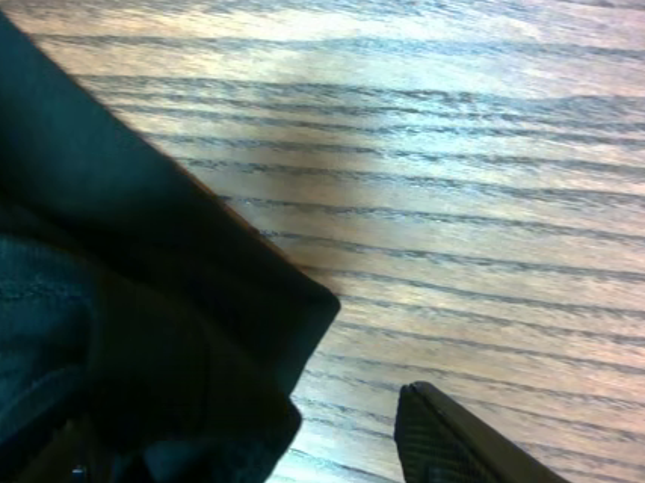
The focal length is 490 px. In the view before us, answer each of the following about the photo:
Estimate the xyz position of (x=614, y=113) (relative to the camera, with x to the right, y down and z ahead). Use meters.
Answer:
(0.071, -0.032, 0.130)

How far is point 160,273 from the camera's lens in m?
0.13

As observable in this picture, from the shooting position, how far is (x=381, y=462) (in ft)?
0.47

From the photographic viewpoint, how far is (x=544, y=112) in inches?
5.11

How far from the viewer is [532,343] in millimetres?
138

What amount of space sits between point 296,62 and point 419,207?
4.9 centimetres

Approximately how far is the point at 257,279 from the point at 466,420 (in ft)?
0.22

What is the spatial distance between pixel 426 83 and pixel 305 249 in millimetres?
53

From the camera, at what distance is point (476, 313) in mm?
136

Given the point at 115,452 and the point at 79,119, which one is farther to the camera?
the point at 79,119

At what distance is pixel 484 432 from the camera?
0.07 meters

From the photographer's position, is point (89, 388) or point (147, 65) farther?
point (147, 65)

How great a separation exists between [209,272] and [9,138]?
2.65 inches

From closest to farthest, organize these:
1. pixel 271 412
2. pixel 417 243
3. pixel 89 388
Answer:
pixel 89 388 < pixel 271 412 < pixel 417 243

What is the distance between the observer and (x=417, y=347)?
0.14 m

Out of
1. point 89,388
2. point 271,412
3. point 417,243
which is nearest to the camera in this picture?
point 89,388

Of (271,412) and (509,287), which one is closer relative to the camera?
(271,412)

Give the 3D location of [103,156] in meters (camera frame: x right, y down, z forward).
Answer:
(-0.060, -0.023, 0.127)

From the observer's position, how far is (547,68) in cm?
12.8

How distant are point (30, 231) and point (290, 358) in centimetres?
7.8

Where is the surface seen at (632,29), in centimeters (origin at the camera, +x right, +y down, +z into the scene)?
(7.4, -5.2, 12.8)

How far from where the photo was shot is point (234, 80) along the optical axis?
12.7cm

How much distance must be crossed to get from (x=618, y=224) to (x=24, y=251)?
15.0cm
